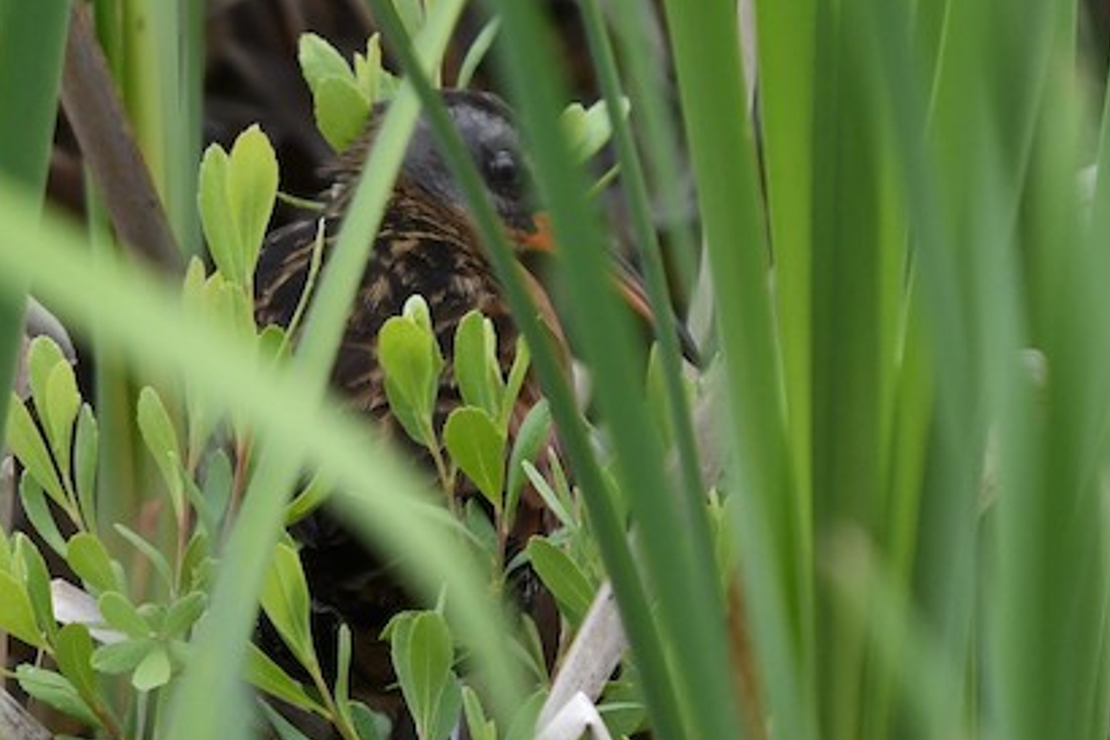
Planning a pinch grasp: is the virginia rail at [449, 295] narrower than the 0.05 m finger gap? Write 1 for yes and 0 for no. 0
